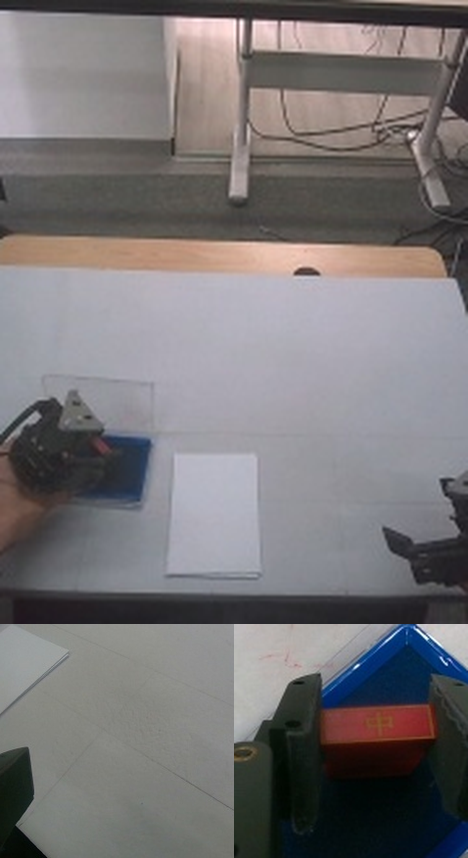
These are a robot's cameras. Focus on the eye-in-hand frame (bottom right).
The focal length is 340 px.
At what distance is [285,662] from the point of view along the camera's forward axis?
0.163 metres

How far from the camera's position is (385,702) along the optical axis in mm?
138

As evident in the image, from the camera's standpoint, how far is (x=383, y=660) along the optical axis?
0.464ft

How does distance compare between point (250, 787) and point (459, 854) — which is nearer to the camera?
point (250, 787)

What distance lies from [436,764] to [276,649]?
10.2 centimetres

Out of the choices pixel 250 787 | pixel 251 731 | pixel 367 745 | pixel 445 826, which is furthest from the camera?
pixel 251 731

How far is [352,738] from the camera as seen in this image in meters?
0.100

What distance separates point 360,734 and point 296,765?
25 millimetres

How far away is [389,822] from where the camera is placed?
125 millimetres

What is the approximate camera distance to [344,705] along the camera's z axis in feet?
0.458

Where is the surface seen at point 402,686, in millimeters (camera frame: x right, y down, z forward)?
(21, -22, 139)

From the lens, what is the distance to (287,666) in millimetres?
162

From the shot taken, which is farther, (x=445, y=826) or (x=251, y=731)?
(x=251, y=731)

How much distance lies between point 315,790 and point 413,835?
51mm

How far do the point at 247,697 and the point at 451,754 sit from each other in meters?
0.105

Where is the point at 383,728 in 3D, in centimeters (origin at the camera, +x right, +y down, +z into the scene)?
(1.0, -0.4, 10.2)

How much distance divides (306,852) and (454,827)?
0.055 meters

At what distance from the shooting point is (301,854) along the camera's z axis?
125mm

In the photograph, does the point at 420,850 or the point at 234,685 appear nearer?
the point at 420,850

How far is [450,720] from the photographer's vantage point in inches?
3.63

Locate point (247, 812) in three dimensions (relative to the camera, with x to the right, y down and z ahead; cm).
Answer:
(-1.9, 1.3, 6.1)

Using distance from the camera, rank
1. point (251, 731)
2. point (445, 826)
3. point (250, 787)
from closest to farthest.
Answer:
1. point (250, 787)
2. point (445, 826)
3. point (251, 731)
